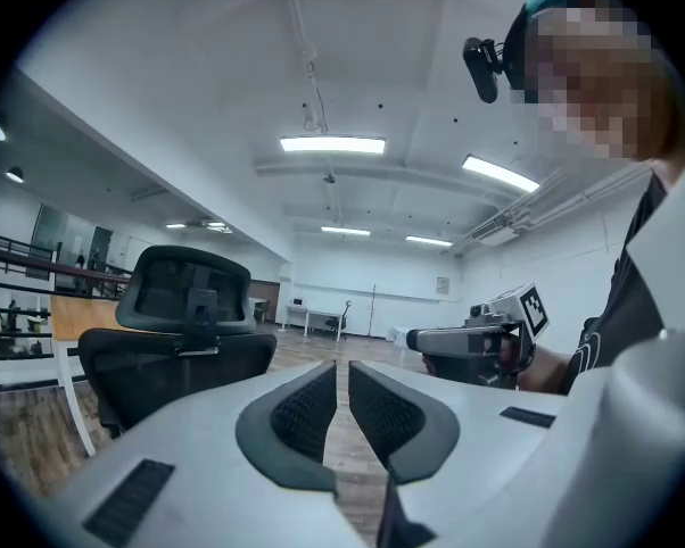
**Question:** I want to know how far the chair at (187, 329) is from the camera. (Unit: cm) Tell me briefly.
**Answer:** Roughly 26 cm from the viewpoint.

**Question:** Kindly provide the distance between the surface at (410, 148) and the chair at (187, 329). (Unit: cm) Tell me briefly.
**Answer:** About 337 cm.

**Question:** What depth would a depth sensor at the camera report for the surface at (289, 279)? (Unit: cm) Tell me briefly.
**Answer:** Maybe 533 cm.

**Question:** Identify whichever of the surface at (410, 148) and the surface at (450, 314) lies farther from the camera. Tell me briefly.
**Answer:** The farther one is the surface at (450, 314).

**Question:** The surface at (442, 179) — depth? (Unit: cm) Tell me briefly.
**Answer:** Roughly 279 cm from the viewpoint.

